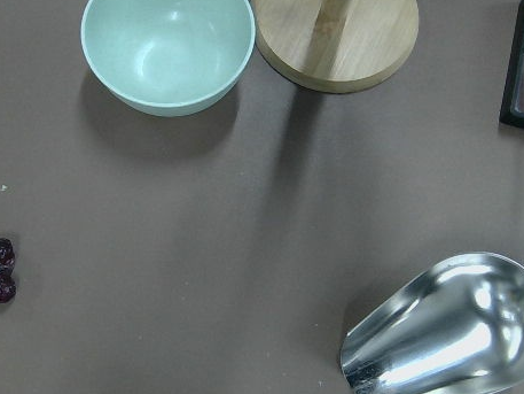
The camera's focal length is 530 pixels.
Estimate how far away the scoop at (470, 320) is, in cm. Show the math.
Real size ≈ 9.8 cm
Edge pixels: (452, 256), (491, 393)
Size in the image = √((491 − 452)² + (393 − 256)²) = 142 px
Distance = focal length × real size / size in the image = 530 × 9.8 / 142 = 36.6 cm
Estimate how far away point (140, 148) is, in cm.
44.2
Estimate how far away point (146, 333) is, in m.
0.403
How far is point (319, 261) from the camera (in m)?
0.419
